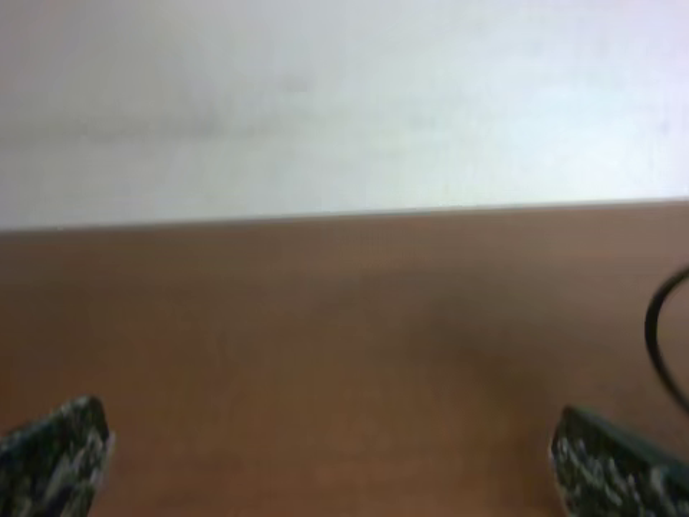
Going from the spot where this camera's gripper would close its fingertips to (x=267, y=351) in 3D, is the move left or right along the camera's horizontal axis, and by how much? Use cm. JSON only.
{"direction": "left", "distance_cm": 6.2}

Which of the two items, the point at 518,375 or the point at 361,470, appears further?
the point at 518,375

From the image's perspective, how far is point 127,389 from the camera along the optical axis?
353mm

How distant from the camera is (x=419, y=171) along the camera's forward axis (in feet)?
1.97

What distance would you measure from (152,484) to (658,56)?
662 mm

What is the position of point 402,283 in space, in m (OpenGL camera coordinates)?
(0.058, -0.025, -0.470)

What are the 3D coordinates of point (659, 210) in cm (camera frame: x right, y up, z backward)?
(40.7, 6.2, -60.1)

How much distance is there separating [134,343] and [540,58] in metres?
0.53

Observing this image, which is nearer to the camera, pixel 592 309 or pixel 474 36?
pixel 592 309

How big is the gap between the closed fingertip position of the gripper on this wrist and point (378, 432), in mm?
230

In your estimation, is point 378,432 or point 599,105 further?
point 599,105

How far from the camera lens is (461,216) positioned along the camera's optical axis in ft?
2.00

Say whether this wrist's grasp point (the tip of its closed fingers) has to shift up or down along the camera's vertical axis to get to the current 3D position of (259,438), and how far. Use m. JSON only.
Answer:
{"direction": "down", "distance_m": 0.086}

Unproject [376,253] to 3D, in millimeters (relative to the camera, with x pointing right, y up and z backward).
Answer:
(36, 6, -528)

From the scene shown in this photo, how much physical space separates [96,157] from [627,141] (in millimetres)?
671

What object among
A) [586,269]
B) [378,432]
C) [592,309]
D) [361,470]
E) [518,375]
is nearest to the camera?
[361,470]

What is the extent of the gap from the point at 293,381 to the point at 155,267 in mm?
253

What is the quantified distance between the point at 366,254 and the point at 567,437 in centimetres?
43.5

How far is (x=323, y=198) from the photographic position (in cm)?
61.6

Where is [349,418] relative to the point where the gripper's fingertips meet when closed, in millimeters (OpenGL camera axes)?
(5, -76, -226)

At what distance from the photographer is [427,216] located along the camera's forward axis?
0.61 meters

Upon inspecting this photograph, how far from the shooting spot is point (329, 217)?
0.62 metres

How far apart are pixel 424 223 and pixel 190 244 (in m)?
0.29

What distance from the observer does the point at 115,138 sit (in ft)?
1.87

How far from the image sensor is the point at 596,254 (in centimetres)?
50.4

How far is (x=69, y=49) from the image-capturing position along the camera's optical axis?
1.714ft

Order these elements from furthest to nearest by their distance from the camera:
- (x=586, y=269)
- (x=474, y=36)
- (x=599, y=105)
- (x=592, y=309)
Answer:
(x=599, y=105)
(x=474, y=36)
(x=586, y=269)
(x=592, y=309)
